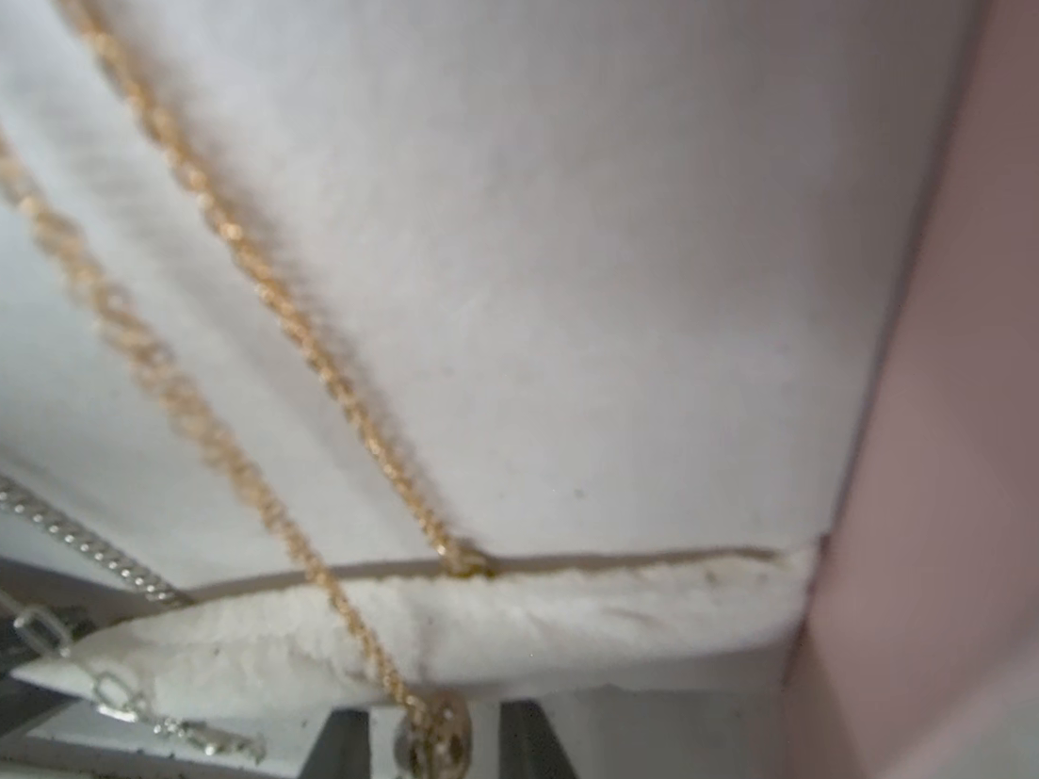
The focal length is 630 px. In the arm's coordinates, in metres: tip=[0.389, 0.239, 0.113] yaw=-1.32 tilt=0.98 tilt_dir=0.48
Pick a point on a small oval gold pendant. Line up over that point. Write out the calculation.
Small oval gold pendant: at (439, 747)
Spot straight below the gripper: (435, 717)
Offset right in the picture: about 0.001 m
Offset up in the picture: about -0.003 m
Picture right, in the arm's axes = (cos(yaw), sin(yaw)) = (cos(-1.32), sin(-1.32)) = (0.248, -0.969)
Picture up, in the arm's axes = (-sin(yaw), cos(yaw)) = (0.969, 0.248)
Move = offset right * picture right + offset up * picture up = 0.001 * (0.248, -0.969) + (-0.003) * (0.969, 0.248) = (-0.003, -0.002) m
New position = tip + move = (0.389, 0.239) + (-0.003, -0.002) = (0.386, 0.237) m
Distance to move = sqrt((-0.003)^2 + (-0.002)^2) = 0.004 m
Lined up before the move (within 0.02 m)? 0.004 < 0.02, so yes
